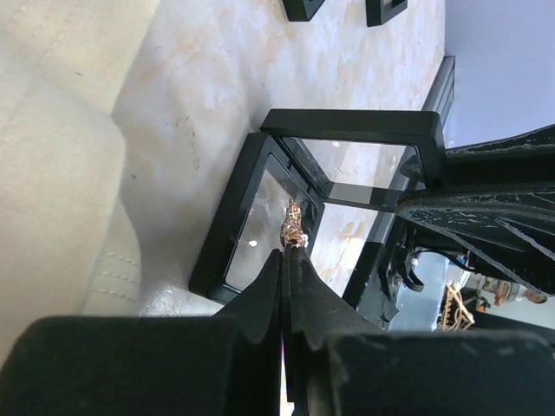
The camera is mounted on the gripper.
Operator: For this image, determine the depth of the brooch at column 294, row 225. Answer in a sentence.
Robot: The camera sees the brooch at column 294, row 225 at a depth of 15.2 cm.
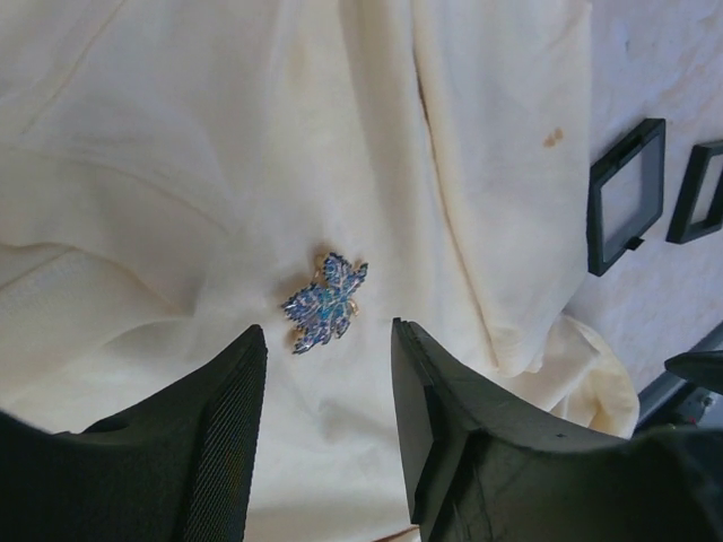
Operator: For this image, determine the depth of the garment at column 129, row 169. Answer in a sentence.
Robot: The camera sees the garment at column 129, row 169 at a depth of 11.6 cm.
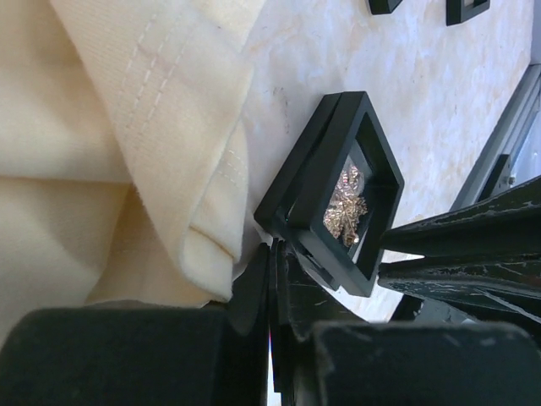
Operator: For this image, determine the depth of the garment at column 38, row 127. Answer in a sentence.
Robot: The camera sees the garment at column 38, row 127 at a depth of 6.4 cm.
